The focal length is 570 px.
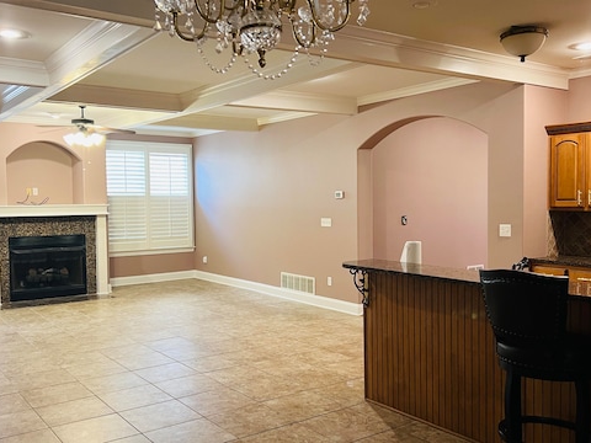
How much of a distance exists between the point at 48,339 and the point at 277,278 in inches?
138

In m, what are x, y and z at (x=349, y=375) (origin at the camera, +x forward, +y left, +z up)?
(4.89, -0.45, -1.31)

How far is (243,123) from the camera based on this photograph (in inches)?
346

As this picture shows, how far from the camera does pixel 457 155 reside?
8.27m

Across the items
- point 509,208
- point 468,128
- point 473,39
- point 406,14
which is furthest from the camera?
point 468,128

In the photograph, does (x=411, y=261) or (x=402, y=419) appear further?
(x=411, y=261)

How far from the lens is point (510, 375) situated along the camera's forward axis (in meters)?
2.93

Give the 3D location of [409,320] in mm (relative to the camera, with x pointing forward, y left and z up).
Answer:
(3926, -773, -674)

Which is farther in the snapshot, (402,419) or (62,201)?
(62,201)

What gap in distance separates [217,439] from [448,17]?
3.11 metres

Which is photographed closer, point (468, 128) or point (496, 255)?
point (496, 255)

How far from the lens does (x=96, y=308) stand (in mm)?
7982

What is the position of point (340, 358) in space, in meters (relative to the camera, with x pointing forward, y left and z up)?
(5.41, -0.42, -1.29)

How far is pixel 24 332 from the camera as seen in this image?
21.4ft

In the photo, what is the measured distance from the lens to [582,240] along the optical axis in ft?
18.4

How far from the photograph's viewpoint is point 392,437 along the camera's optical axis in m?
3.64

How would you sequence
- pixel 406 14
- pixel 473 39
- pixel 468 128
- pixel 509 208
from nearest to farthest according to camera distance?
1. pixel 406 14
2. pixel 473 39
3. pixel 509 208
4. pixel 468 128

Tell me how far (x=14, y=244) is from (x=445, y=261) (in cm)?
632

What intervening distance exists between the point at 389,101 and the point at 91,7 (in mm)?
4297

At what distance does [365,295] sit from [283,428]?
1.10 metres

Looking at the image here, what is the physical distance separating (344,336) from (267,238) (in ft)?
9.77

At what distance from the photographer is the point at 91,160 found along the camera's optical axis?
9.09m

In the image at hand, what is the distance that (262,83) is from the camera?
5.53 meters
